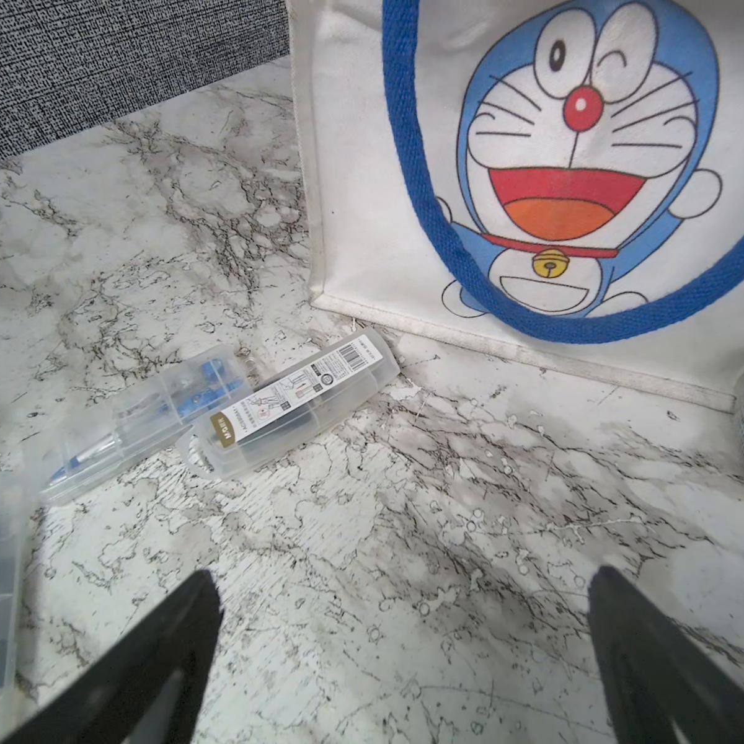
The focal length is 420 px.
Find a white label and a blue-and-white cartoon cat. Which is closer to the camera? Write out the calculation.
White label: at (294, 403), depth ≈ 25.7 cm
Blue-and-white cartoon cat: at (567, 149), depth ≈ 19.5 cm
Compare the depths: 19.5 < 25.7
Closer to the camera: blue-and-white cartoon cat
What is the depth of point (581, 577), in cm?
22.1
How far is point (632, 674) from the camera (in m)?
0.084
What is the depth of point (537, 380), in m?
0.293
